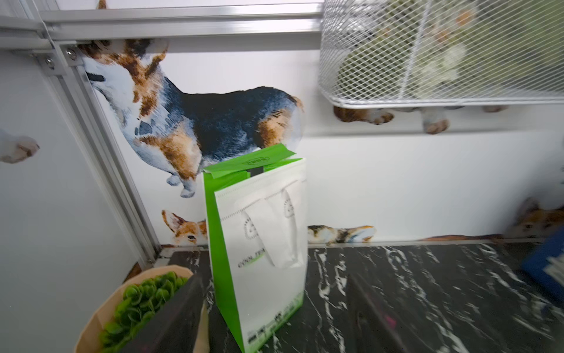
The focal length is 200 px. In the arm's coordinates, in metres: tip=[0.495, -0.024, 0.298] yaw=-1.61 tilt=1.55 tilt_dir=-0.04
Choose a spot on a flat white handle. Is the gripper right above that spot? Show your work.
Flat white handle: pixel (272, 233)
Spot straight below the gripper: below the image
Error right in the image: about -0.004 m
Error up in the image: about 0.102 m
Image right, in the arm's axes = (cos(yaw), sin(yaw)) = (cos(-1.61), sin(-1.61)) = (-0.039, -0.999)
Image up, in the arm's axes = (-sin(yaw), cos(yaw)) = (0.999, -0.039)
Move = error right * image right + error up * image up = -0.004 * (-0.039, -0.999) + 0.102 * (0.999, -0.039) = (0.102, 0.000) m
Target = tip + move = (0.495, -0.024) + (0.102, 0.000) = (0.597, -0.024) m
Distance to move = sqrt(0.102^2 + 0.000^2) = 0.102 m
Lined up (within 0.02 m)? 0.102 >= 0.02, so no
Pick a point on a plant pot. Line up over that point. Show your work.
Plant pot: pixel (109, 310)
Spot straight below the gripper: below the image
Error right in the image: about -0.212 m
Error up in the image: about 0.084 m
Image right, in the arm's axes = (cos(yaw), sin(yaw)) = (cos(-1.61), sin(-1.61)) = (-0.039, -0.999)
Image up, in the arm's axes = (-sin(yaw), cos(yaw)) = (0.999, -0.039)
Move = error right * image right + error up * image up = -0.212 * (-0.039, -0.999) + 0.084 * (0.999, -0.039) = (0.092, 0.209) m
Target = tip + move = (0.495, -0.024) + (0.092, 0.209) = (0.587, 0.185) m
Distance to move = sqrt(0.092^2 + 0.209^2) = 0.228 m
Lined up before the move (within 0.02 m)? 0.228 >= 0.02, so no
